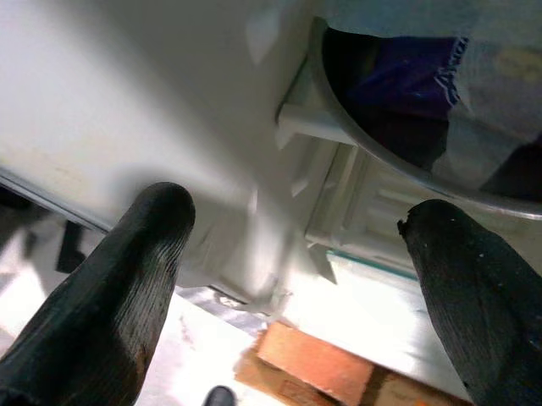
What is the Euclidean distance between pixel (84,48) and pixel (375,212)? Use a full sentence. Answer: In the real scene, pixel (84,48) and pixel (375,212) are separated by 25.4cm, point to point.
What is the Euclidean distance between pixel (374,215) and pixel (261,390)? Use a full sentence. Answer: In the real scene, pixel (374,215) and pixel (261,390) are separated by 51.0cm, point to point.
What is the Euclidean distance between pixel (114,297) and pixel (194,373)? Use a full sentence. Answer: In the real scene, pixel (114,297) and pixel (194,373) are separated by 74.0cm, point to point.
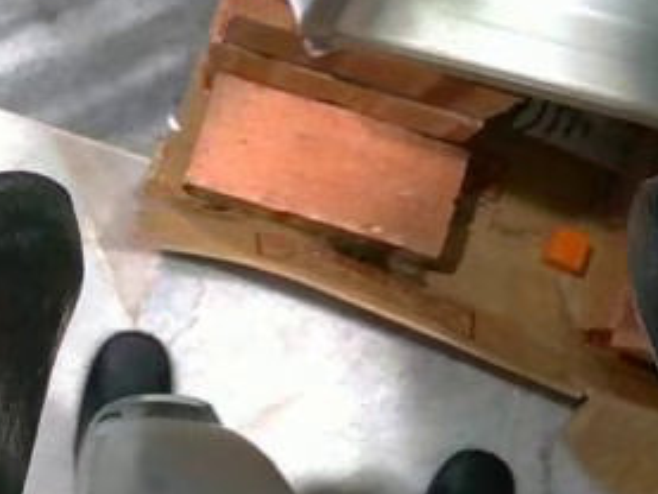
What is the Euclidean distance between pixel (290,364) and pixel (393,53)? Use a full sentence. Answer: In the real scene, pixel (290,364) and pixel (393,53) are separated by 29.1cm, point to point.
What is the Euclidean distance between pixel (136,324) and pixel (521,488)? Use a full sentence. Answer: In the real scene, pixel (136,324) and pixel (521,488) are separated by 32.9cm, point to point.
What is the Euclidean distance between pixel (124,184) and pixel (557,89)? Use a full sentence. Answer: In the real scene, pixel (124,184) and pixel (557,89) are separated by 35.1cm, point to point.
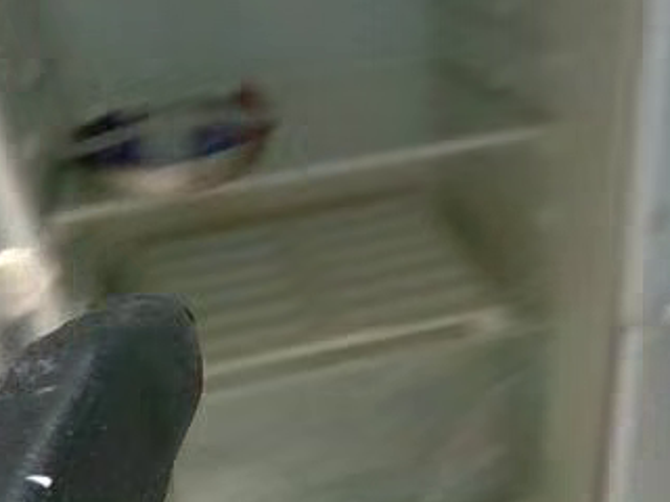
What is the Euclidean distance between pixel (313,245) and pixel (88,429)? Use a full sentence. Answer: In the real scene, pixel (313,245) and pixel (88,429) are separated by 75.4cm, point to point.
What is the Euclidean distance between pixel (495,463) and pixel (97,143)? Use a full sentence. Answer: In the real scene, pixel (495,463) and pixel (97,143) are separated by 46.7cm, point to point.
What is the Euclidean distance between pixel (59,344) and pixel (534,444)? Use a full sentence. Answer: In the real scene, pixel (59,344) and pixel (534,444) are separated by 76.6cm, point to point.
